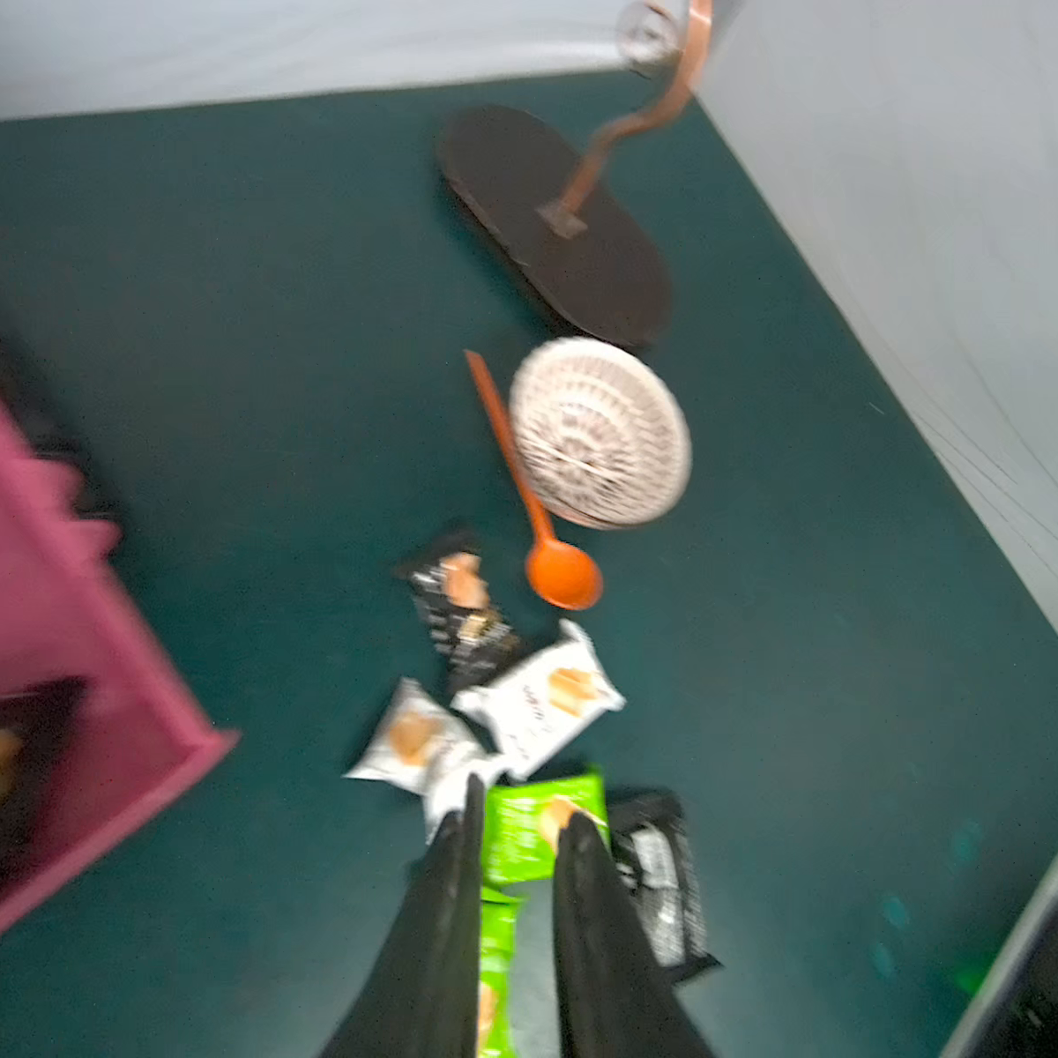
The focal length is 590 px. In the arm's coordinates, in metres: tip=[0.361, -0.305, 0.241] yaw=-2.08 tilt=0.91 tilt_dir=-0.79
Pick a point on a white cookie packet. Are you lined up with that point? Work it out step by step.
White cookie packet: pixel (545, 699)
Going straight down, the gripper lands at: (524, 849)
Offset right in the image ≈ 0.089 m
Offset up in the image ≈ 0.048 m
Image right, in the arm's axes = (cos(yaw), sin(yaw)) = (cos(-2.08), sin(-2.08)) = (-0.487, -0.873)
Image up, in the arm's axes = (-sin(yaw), cos(yaw)) = (0.873, -0.487)
Move = offset right × image right + offset up × image up = 0.089 × (-0.487, -0.873) + 0.048 × (0.873, -0.487) = (-0.001, -0.101) m
Target = tip + move = (0.361, -0.305) + (-0.001, -0.101) = (0.360, -0.406) m
Distance to move = √((-0.001)² + (-0.101)²) = 0.101 m
Lined up (within 0.02 m)? 0.101 ≥ 0.02, so no
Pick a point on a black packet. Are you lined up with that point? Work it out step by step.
Black packet: pixel (474, 637)
Going straight down, the gripper lands at: (524, 849)
Offset right in the image ≈ 0.048 m (measured in the arm's xy plane; from this camera angle, the point appears left of the landing spot)
Offset up in the image ≈ 0.080 m
Image right, in the arm's axes = (cos(yaw), sin(yaw)) = (cos(-2.08), sin(-2.08)) = (-0.487, -0.873)
Image up, in the arm's axes = (-sin(yaw), cos(yaw)) = (0.873, -0.487)
Move = offset right × image right + offset up × image up = 0.048 × (-0.487, -0.873) + 0.080 × (0.873, -0.487) = (0.046, -0.081) m
Target = tip + move = (0.361, -0.305) + (0.046, -0.081) = (0.407, -0.386) m
Distance to move = √(0.046² + (-0.081)²) = 0.093 m
Lined up (within 0.02 m)? 0.093 ≥ 0.02, so no
